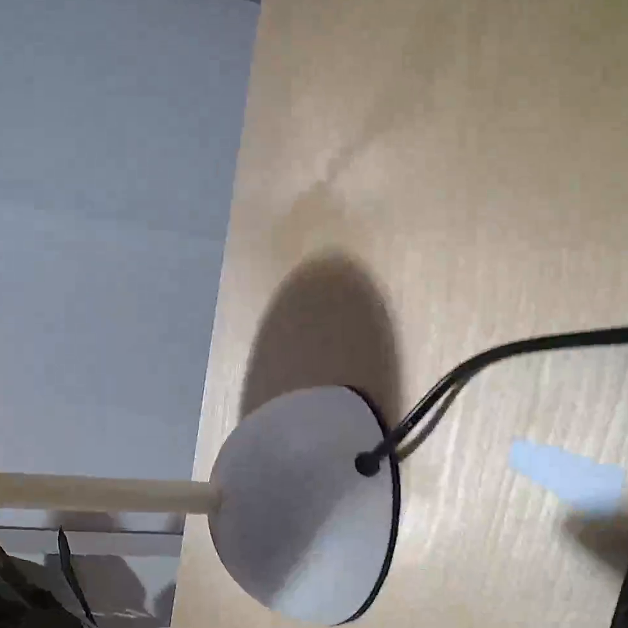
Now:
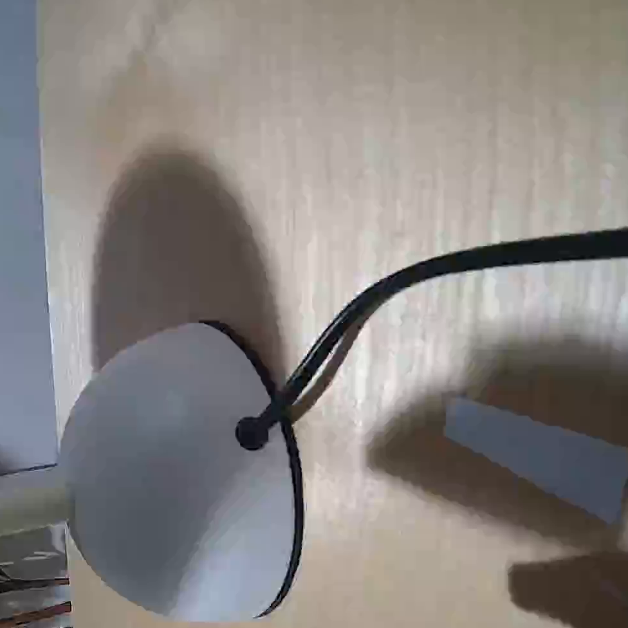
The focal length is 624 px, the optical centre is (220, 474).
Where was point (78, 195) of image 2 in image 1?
[252, 286]
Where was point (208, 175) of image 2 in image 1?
[360, 278]
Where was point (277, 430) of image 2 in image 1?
[386, 462]
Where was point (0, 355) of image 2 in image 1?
[133, 422]
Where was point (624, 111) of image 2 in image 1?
out of view
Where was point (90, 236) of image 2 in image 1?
[255, 317]
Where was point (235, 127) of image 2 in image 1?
[387, 246]
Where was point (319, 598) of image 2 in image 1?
[399, 603]
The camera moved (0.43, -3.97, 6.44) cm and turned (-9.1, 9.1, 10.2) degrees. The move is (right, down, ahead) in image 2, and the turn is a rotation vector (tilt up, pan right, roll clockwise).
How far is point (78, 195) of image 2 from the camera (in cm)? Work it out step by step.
Match in image 1: (252, 286)
Lens distortion: too large to triangulate
Depth by eye: about 33.6 cm
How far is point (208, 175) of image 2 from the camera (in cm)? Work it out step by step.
Match in image 1: (360, 278)
Lens distortion: too large to triangulate
Depth by eye: about 21.8 cm
